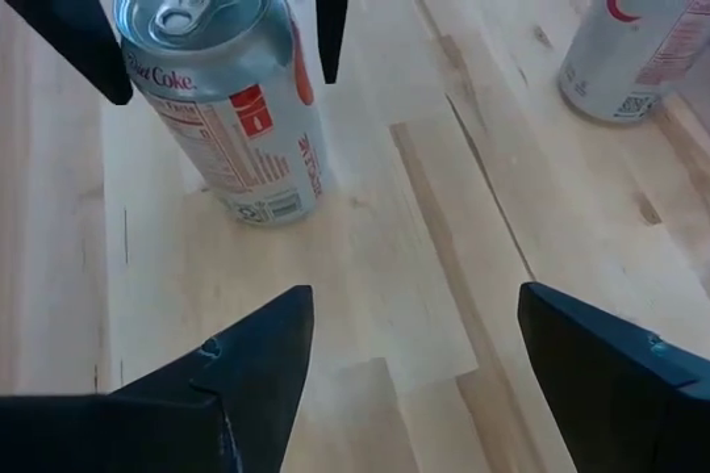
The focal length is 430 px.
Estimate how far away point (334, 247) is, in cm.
24.2
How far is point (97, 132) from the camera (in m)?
0.274
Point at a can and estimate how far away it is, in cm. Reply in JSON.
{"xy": [225, 112], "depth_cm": 15.4}
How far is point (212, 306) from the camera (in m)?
0.229
